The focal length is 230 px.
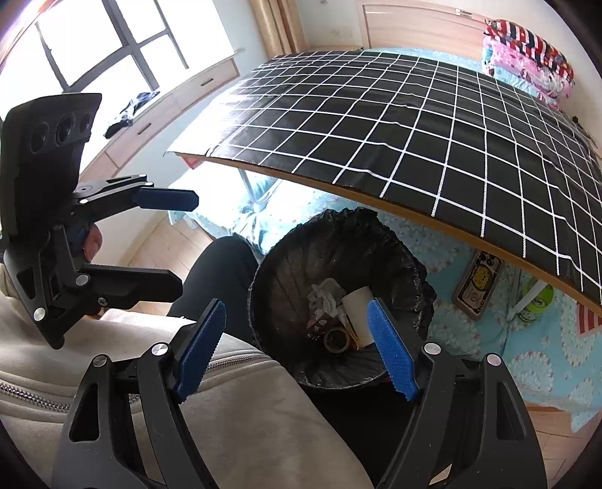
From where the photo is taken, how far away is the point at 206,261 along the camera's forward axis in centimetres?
48.4

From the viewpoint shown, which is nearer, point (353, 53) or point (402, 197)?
point (402, 197)

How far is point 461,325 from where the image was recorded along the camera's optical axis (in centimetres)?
33.9

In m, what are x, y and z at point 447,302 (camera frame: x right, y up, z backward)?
(0.279, -0.106, -0.366)

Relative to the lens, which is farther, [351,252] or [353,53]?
[353,53]

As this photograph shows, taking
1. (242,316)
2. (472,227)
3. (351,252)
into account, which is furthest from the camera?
(242,316)

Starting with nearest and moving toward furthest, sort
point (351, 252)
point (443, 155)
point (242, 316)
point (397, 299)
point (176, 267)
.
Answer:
point (443, 155), point (397, 299), point (351, 252), point (242, 316), point (176, 267)

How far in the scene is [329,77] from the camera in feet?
1.180

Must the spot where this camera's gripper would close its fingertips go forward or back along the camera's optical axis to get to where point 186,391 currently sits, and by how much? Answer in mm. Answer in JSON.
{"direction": "back", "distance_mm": 68}

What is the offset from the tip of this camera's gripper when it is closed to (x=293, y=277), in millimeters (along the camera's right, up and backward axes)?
(-12, -12, -237)

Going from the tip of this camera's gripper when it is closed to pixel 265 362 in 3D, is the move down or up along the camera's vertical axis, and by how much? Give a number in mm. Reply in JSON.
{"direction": "down", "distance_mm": 71}

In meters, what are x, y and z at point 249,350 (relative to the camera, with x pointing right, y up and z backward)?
(-0.048, -0.098, -0.199)

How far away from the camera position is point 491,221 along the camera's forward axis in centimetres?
15.1

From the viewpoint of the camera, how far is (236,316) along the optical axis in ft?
1.230

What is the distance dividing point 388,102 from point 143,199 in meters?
0.328

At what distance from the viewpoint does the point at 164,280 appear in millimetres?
97

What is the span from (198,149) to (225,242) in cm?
25.7

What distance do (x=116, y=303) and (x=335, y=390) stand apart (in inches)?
9.54

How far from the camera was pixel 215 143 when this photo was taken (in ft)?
1.045

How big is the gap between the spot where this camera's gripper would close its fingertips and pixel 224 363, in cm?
9.6

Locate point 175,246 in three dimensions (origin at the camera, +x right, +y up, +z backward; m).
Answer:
(-0.777, -0.004, -1.296)

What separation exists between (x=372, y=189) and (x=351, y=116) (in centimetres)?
14.3

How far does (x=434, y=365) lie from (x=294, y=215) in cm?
50.4

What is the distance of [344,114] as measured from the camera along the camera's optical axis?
275 mm

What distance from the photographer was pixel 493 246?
0.470ft

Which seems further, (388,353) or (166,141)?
(166,141)

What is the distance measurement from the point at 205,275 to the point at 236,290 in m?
0.082
